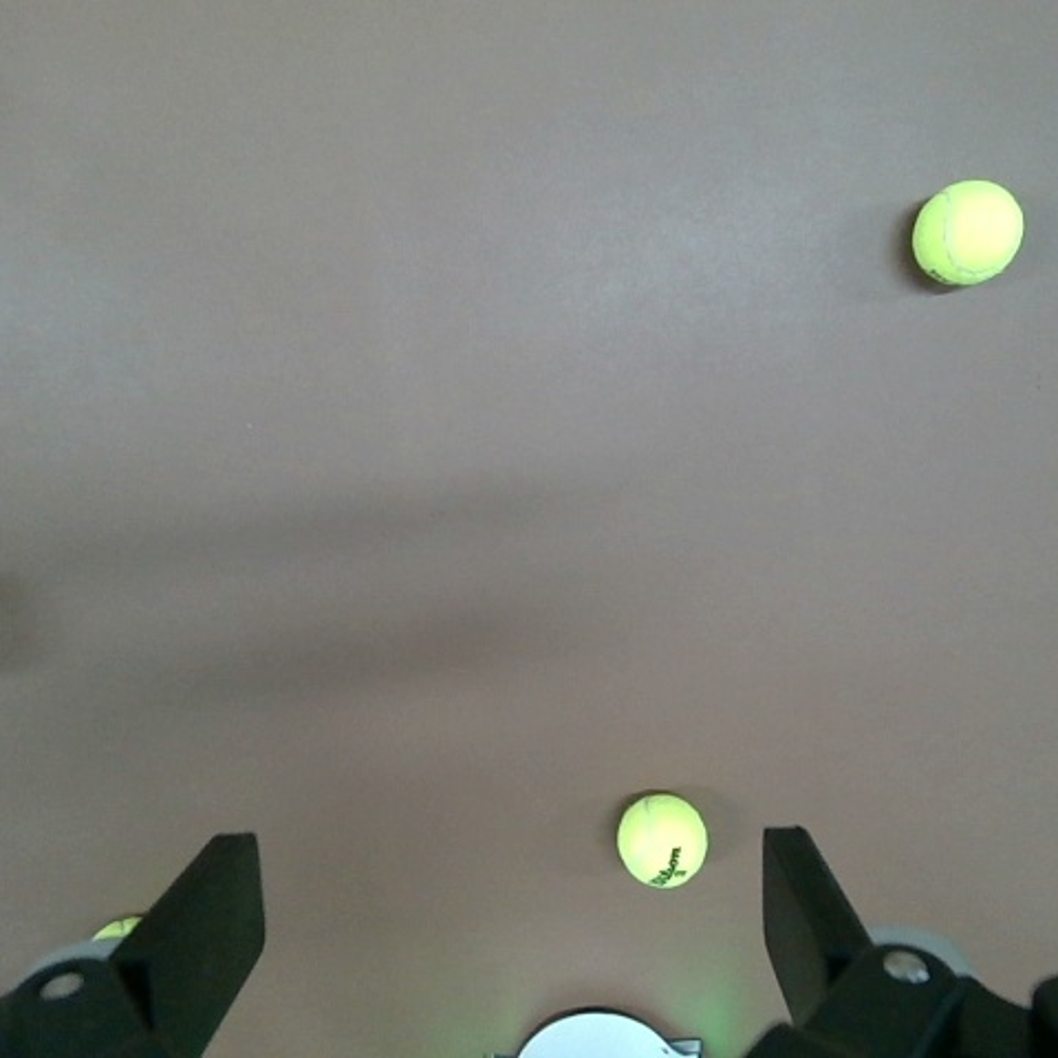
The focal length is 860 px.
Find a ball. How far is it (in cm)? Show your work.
Pixel: (968, 230)
Opposite edges: (967, 181), (967, 285)
Apparent span = 285 - 181 = 104 px
Actual span ≈ 6.4 cm
Depth = focal length × actual span / apparent span = 860 × 6.4 / 104 = 52.9 cm
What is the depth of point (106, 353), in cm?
61.6
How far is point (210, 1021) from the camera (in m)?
0.128
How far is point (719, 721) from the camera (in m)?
0.668
